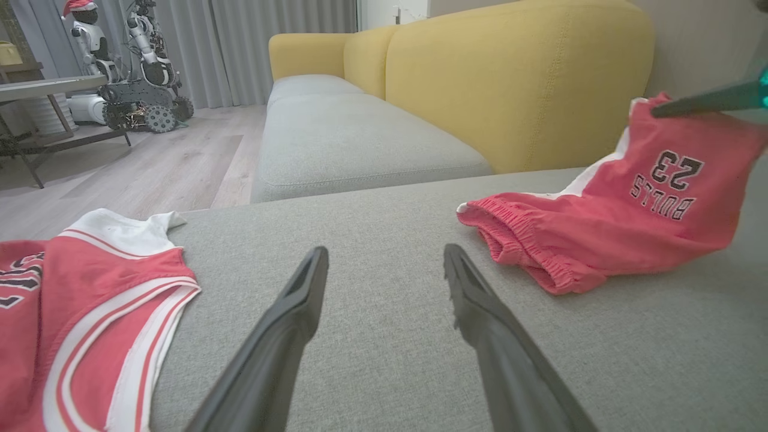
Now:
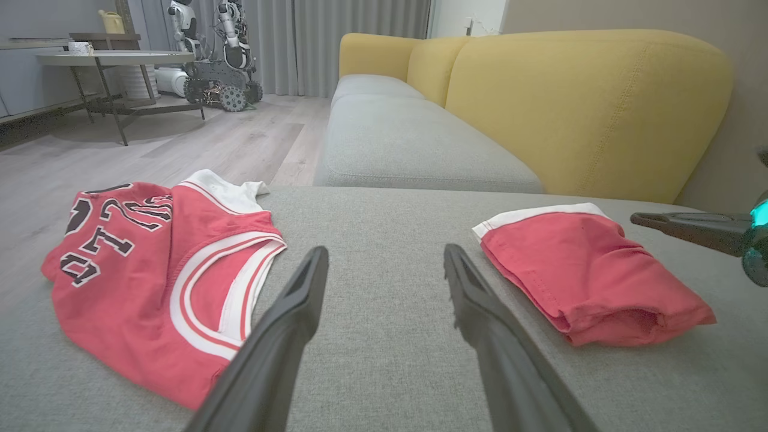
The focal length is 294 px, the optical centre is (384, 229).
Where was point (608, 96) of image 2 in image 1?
[539, 66]
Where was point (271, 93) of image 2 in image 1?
[203, 107]
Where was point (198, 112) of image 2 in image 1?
[123, 138]
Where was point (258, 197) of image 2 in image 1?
[170, 230]
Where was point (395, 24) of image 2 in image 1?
[324, 20]
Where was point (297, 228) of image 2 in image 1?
[216, 263]
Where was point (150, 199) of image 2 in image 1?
[19, 261]
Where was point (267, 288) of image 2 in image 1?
[175, 352]
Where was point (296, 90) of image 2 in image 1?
[230, 100]
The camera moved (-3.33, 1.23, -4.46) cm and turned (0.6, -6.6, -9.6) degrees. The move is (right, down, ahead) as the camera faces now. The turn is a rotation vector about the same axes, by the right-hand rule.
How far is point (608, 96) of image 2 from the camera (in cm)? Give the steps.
Same point in image 1: (539, 66)
Lens distortion: too large to triangulate
Depth ~ 59.8 cm
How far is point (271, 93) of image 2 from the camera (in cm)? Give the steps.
Same point in image 1: (203, 107)
Lens distortion: small
Without the rotation = (203, 107) rotated by (-0.6, 6.6, 9.6) degrees = (268, 93)
Shift in x = 268 - 271 = -3 px, too small to triangulate
Depth ~ 343.8 cm
